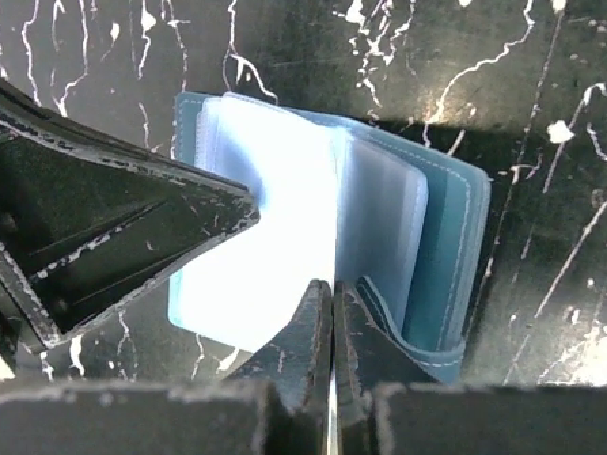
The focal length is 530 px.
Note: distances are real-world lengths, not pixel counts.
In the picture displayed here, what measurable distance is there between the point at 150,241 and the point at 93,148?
3.6 centimetres

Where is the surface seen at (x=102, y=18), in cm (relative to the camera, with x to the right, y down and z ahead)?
(-8.8, -9.2, 24.0)

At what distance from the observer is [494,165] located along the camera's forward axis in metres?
0.162

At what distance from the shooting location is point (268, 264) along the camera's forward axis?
0.196 meters

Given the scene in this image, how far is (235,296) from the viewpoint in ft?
0.686

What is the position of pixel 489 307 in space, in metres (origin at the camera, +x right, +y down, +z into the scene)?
(0.062, 0.027, 0.174)

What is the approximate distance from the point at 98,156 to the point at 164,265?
0.142ft

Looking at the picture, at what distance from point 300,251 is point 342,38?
74 mm

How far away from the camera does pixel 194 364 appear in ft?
0.864

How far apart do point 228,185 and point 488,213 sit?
0.087 m

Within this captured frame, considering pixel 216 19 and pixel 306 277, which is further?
pixel 216 19

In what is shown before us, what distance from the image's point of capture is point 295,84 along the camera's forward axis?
194mm

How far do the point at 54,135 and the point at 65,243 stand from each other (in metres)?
0.034

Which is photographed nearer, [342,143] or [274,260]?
[342,143]

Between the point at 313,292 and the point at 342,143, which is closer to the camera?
the point at 313,292

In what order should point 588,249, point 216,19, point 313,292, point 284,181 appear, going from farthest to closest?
point 216,19
point 284,181
point 588,249
point 313,292

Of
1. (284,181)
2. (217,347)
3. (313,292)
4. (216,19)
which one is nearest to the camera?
(313,292)

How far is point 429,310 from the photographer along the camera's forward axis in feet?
0.545

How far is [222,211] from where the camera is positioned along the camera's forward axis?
0.614ft

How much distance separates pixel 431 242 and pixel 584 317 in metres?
0.053

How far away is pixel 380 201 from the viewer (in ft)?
0.528

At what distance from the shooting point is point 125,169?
16.4 centimetres

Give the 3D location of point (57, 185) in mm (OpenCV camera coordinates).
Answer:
(-71, -12, 158)
